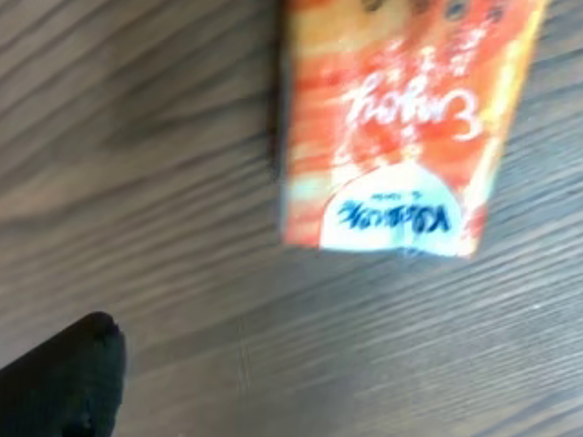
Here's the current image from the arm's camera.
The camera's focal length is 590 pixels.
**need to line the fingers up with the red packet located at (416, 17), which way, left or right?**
right

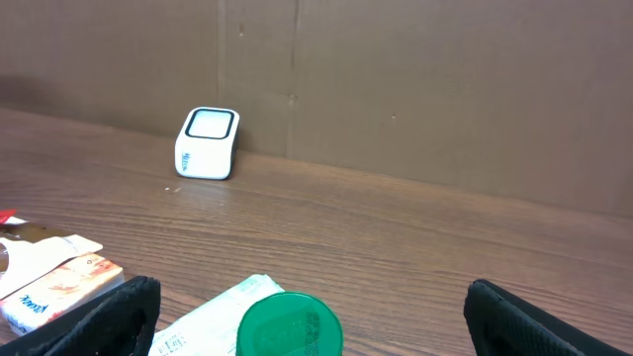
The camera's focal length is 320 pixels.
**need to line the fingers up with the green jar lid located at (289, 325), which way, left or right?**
left

